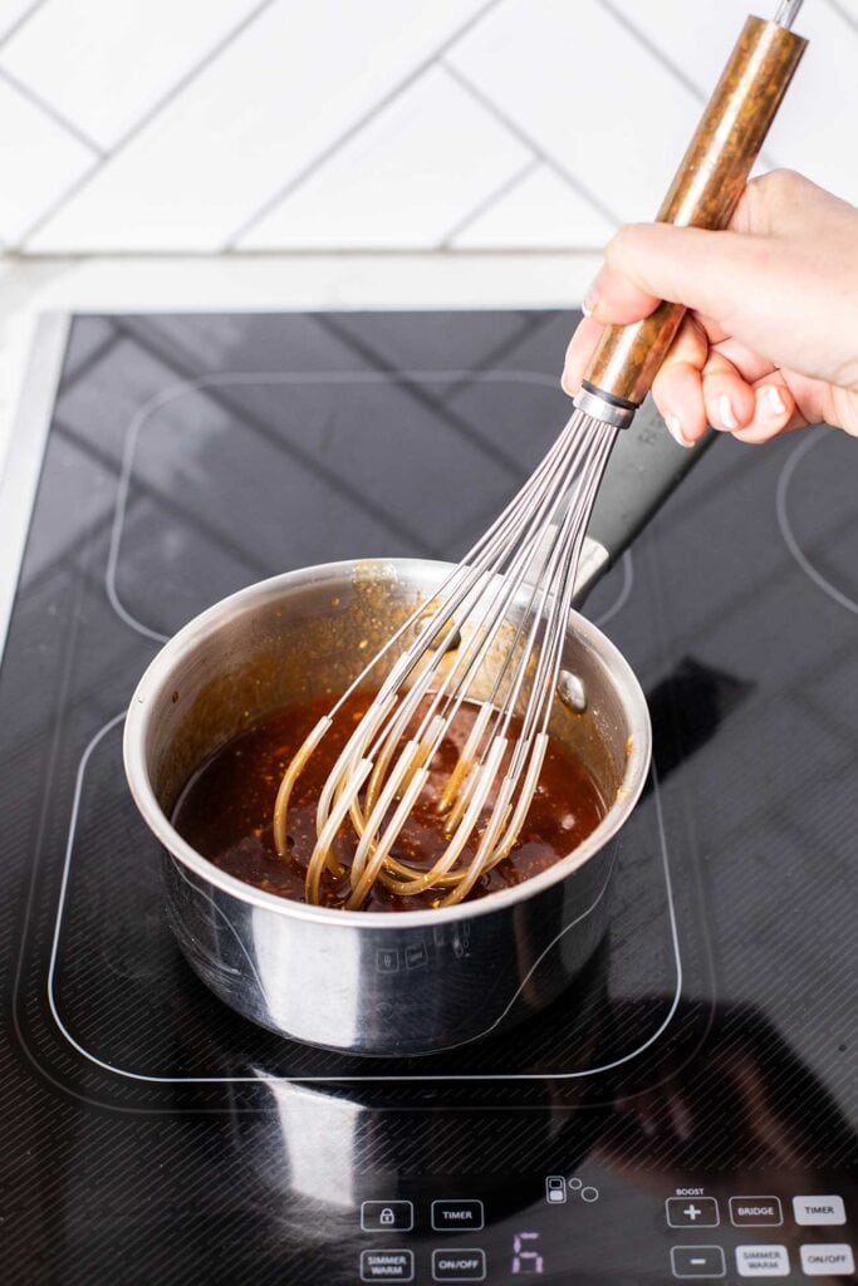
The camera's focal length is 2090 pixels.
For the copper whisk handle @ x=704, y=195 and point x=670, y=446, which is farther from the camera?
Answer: The more distant is point x=670, y=446.
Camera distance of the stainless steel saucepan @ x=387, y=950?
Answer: 57.8cm.
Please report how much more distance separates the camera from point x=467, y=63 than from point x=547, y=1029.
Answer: Approximately 23.6cm.
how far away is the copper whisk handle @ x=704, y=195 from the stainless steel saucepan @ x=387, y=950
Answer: Looks like 23.6cm.
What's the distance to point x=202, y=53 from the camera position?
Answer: 87.6cm, roughly.
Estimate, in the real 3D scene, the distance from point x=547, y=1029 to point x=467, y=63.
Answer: 43.9cm
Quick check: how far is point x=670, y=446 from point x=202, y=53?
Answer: Around 29.9cm.
